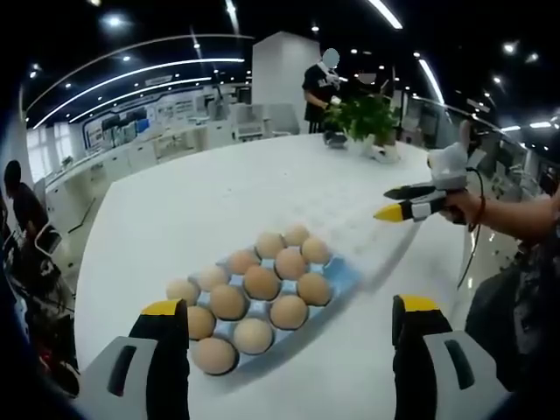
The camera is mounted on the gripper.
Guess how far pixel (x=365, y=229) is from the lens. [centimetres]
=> Pixel (x=365, y=229) sits about 34 centimetres away.
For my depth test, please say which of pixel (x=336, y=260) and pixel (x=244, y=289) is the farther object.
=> Pixel (x=336, y=260) is deeper.
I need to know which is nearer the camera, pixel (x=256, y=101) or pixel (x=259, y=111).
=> That's pixel (x=259, y=111).
